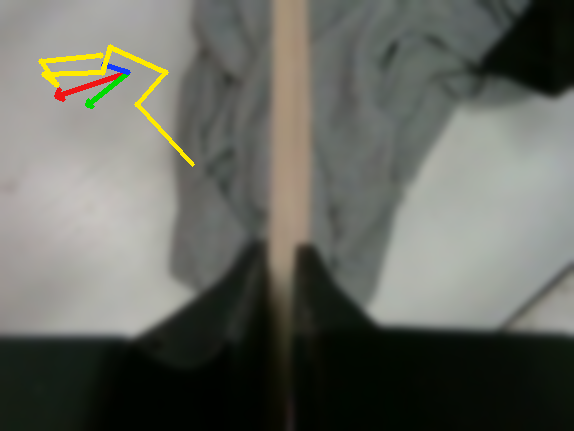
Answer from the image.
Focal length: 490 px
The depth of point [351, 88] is 351 millimeters.
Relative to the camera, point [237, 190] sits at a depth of 368 millimeters.
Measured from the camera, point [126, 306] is 378 millimeters away.
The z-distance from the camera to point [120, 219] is 385 millimeters.
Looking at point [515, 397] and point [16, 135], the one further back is point [16, 135].
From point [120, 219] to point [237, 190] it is 97 millimeters.
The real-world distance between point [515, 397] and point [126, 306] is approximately 377 millimeters.
